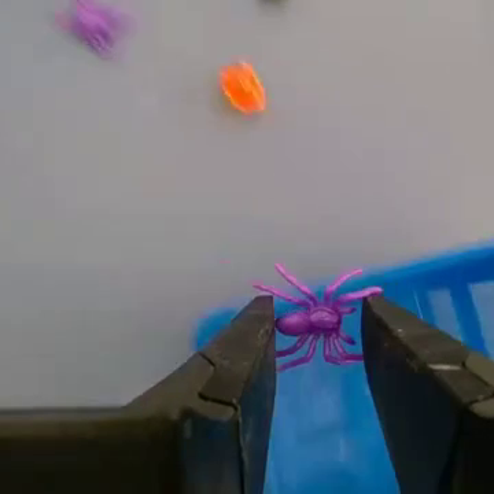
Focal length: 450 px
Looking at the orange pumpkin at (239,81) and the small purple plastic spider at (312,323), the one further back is the orange pumpkin.
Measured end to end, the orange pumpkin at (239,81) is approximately 1.0 in.
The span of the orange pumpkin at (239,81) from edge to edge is 0.7 in.
